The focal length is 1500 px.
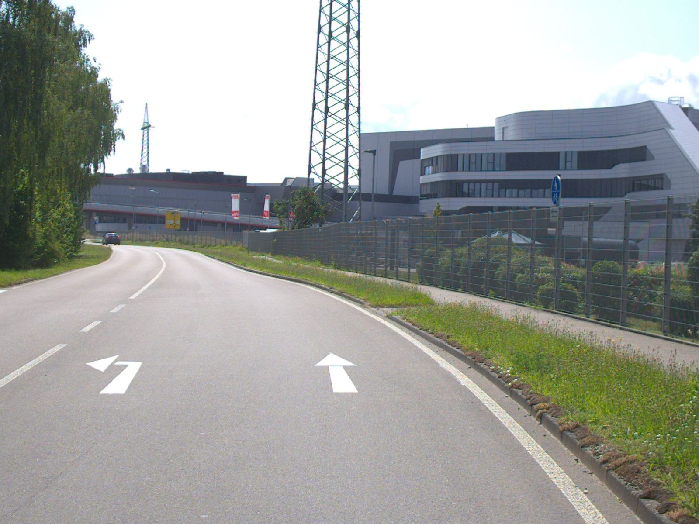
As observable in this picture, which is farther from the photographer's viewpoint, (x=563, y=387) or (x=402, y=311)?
(x=402, y=311)

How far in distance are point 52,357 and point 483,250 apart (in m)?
22.3

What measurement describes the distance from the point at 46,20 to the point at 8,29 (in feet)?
8.45

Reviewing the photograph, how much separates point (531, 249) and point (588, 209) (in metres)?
5.24

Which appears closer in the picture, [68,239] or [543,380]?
[543,380]

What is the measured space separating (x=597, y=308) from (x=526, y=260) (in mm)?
7142

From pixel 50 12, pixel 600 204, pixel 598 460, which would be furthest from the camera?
pixel 50 12

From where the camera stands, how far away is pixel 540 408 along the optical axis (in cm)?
1278

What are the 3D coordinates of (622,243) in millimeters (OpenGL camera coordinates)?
(4704, 318, -25818)

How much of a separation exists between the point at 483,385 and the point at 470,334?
5150 mm

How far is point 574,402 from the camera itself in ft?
39.4

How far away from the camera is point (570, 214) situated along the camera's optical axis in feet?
99.6

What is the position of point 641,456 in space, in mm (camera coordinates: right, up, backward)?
(1790, -1185, -9190)

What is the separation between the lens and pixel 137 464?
32.3ft

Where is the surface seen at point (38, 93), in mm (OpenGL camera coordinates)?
(-11709, 6314, -56264)

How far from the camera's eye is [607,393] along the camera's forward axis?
12.9 metres

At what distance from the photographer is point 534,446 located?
10890mm

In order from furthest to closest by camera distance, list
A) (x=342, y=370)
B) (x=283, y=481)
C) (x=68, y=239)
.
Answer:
(x=68, y=239)
(x=342, y=370)
(x=283, y=481)

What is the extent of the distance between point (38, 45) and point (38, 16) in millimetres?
3576

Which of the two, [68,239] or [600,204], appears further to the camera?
[68,239]

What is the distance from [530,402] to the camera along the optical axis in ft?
44.1

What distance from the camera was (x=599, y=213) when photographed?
27.7 m

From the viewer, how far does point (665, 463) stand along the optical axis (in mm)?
9066
